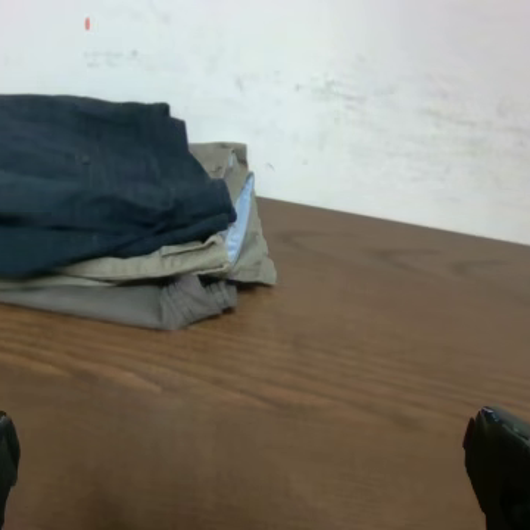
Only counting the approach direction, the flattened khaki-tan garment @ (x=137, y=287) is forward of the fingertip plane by 10.0 inches.
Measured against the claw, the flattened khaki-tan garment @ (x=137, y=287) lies left.
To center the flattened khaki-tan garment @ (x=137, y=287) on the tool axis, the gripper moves 3.2 inches to the left and 4.1 inches down.
